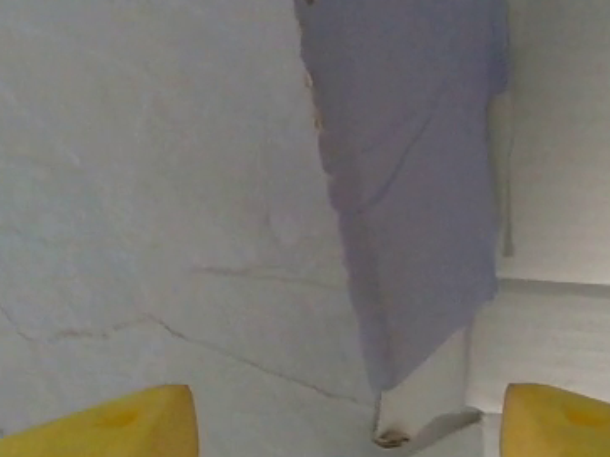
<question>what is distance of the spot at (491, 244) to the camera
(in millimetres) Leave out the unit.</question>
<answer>127</answer>
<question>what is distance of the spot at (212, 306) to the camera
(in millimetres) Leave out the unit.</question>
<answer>148</answer>
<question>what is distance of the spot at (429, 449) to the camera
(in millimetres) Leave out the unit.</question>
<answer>142</answer>
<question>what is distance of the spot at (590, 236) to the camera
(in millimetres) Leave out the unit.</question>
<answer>122</answer>
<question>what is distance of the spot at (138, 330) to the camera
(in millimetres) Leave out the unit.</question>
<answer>155</answer>
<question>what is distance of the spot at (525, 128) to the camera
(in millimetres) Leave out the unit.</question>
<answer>120</answer>
